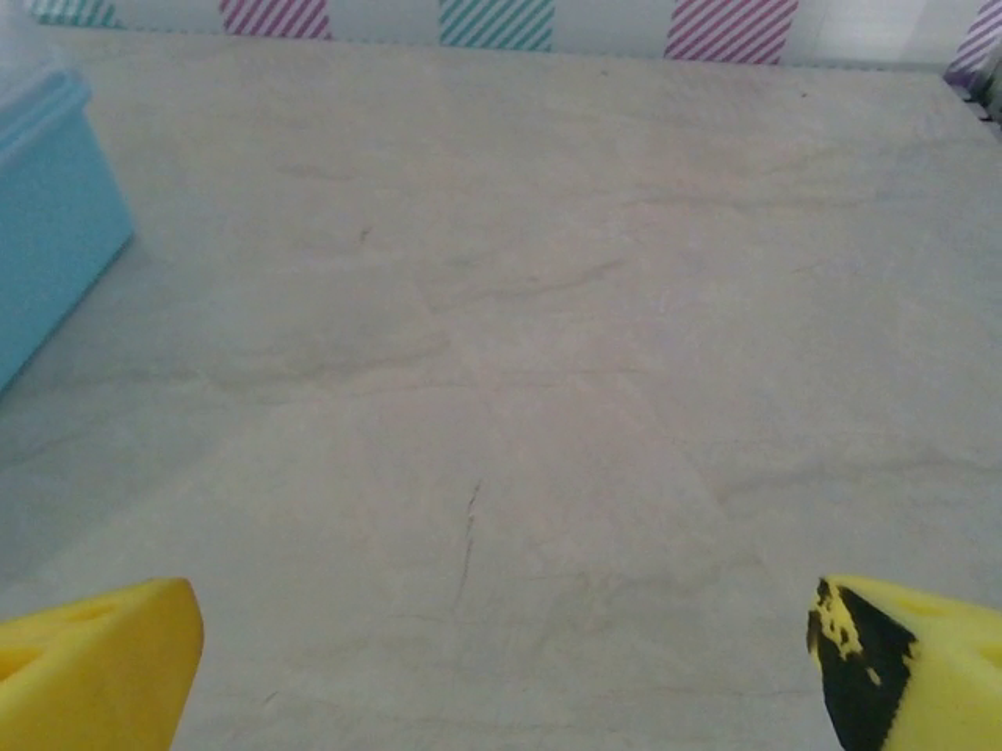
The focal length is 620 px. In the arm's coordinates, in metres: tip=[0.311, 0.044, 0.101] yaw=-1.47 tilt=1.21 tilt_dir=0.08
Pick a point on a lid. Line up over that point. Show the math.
Lid: at (39, 82)
Going straight down, the gripper lands at: (492, 748)
Gap right in the image ≈ -0.177 m
Gap up in the image ≈ 0.208 m
Image right, in the arm's axes = (cos(yaw), sin(yaw)) = (cos(-1.47), sin(-1.47)) = (0.101, -0.995)
Image up, in the arm's axes = (-sin(yaw), cos(yaw)) = (0.995, 0.101)
Move = gap right · image right + gap up · image up = -0.177 · (0.101, -0.995) + 0.208 · (0.995, 0.101) = (0.189, 0.197) m
New position = tip + move = (0.311, 0.044) + (0.189, 0.197) = (0.500, 0.241) m
Distance to move = √(0.189² + 0.197²) = 0.273 m
Lined up already (within 0.02 m)? 0.273 ≥ 0.02, so no
